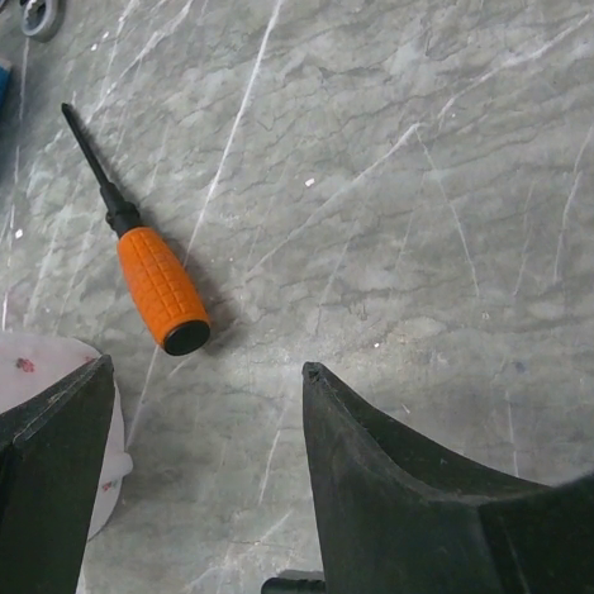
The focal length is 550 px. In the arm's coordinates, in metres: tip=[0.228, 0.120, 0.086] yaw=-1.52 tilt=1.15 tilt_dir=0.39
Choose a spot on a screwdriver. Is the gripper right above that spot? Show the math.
Screwdriver: pixel (169, 303)
Spot straight below the gripper: (333, 377)
Offset right in the image ≈ -0.061 m
Offset up in the image ≈ 0.031 m
Image right, in the arm's axes = (cos(yaw), sin(yaw)) = (cos(-1.52), sin(-1.52)) = (0.051, -0.999)
Image up, in the arm's axes = (-sin(yaw), cos(yaw)) = (0.999, 0.051)
Move = offset right × image right + offset up × image up = -0.061 × (0.051, -0.999) + 0.031 × (0.999, 0.051) = (0.028, 0.063) m
New position = tip + move = (0.228, 0.120) + (0.028, 0.063) = (0.256, 0.183) m
Length of the move = √(0.028² + 0.063²) = 0.069 m
Lined up (within 0.02 m)? 0.069 ≥ 0.02, so no
